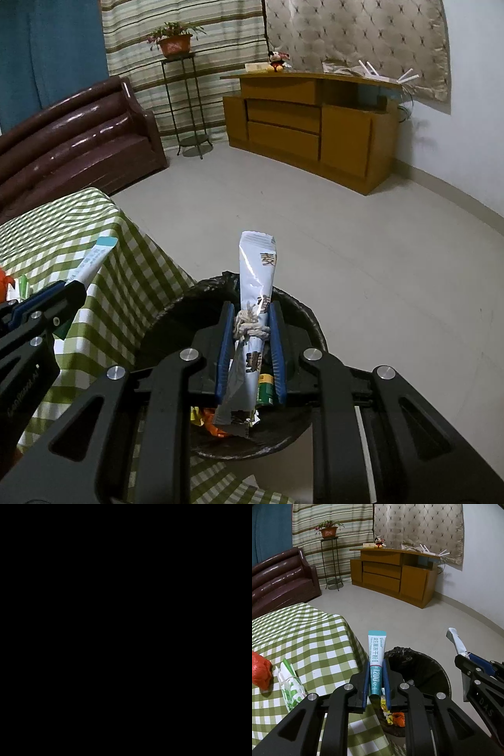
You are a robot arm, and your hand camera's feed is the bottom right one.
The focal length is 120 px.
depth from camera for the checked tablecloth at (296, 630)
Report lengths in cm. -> Close to 22.9 cm.
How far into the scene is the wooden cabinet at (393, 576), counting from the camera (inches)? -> 55.5 in from the camera.
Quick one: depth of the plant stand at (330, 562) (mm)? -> I'd say 1741 mm.
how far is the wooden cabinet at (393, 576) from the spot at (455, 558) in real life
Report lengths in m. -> That's roughly 0.914 m.
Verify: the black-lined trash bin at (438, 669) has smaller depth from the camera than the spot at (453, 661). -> yes
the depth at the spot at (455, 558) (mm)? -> Somewhere near 1134 mm.
